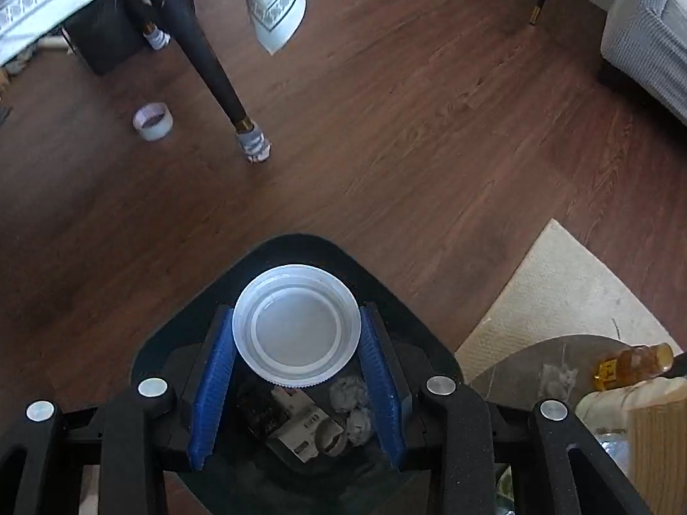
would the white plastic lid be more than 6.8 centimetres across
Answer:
no
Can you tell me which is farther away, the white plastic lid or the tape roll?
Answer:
the tape roll
